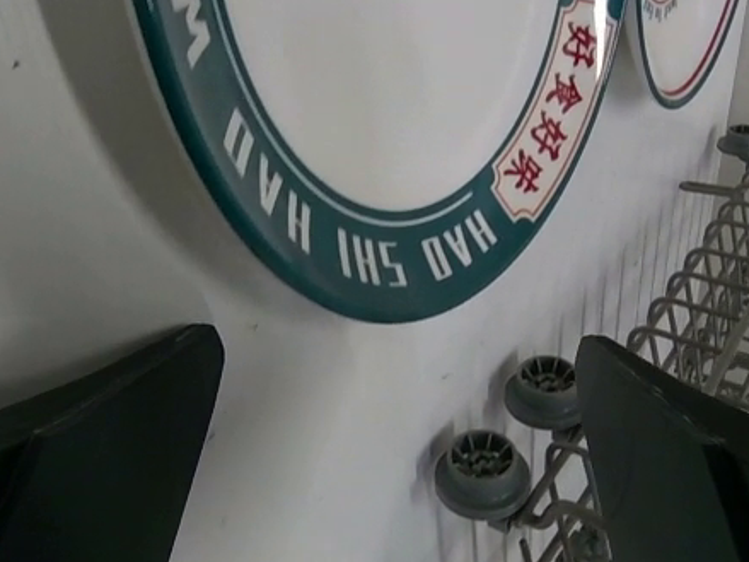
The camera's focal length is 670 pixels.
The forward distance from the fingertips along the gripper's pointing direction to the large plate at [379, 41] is 7.6 cm.
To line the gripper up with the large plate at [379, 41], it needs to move 0.5 cm left.
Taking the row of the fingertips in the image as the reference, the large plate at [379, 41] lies above it.
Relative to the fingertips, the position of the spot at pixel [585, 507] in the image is lower.
